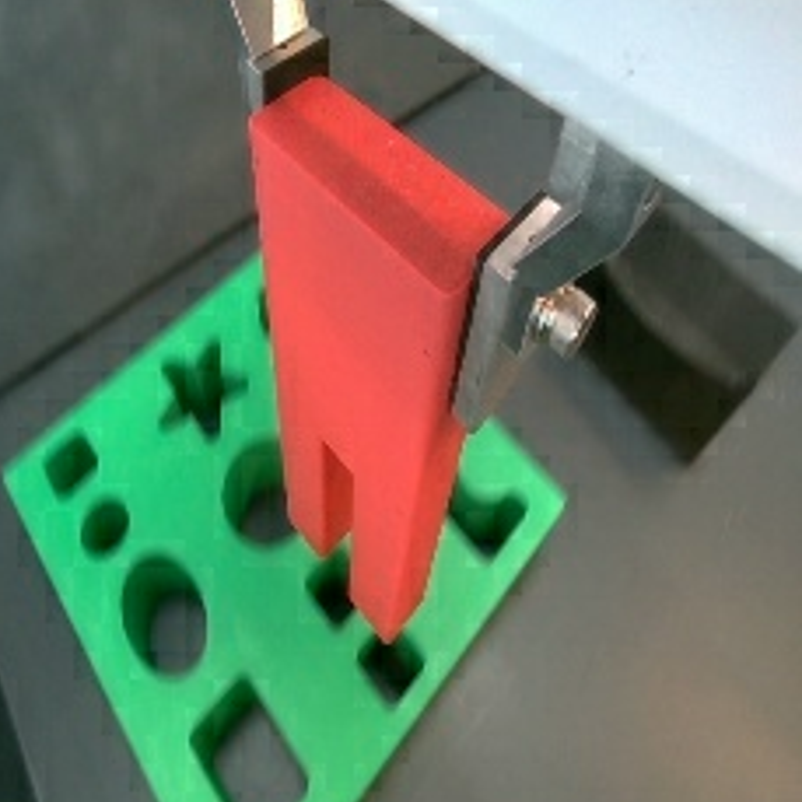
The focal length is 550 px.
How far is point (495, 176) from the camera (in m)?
0.487
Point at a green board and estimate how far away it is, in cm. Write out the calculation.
Position in the image: (152, 495)
Edge pixels: (53, 429), (428, 699)
Size in the image = sqrt((428 - 53)**2 + (699 - 429)**2) = 462 px
Physical size ~ 24.2 cm
Distance = focal length * physical size / size in the image = 550 * 24.2 / 462 = 28.8 cm
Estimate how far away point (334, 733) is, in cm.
25.8
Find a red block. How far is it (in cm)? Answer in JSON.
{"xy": [369, 246], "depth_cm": 12.0}
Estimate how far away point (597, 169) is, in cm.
9.0
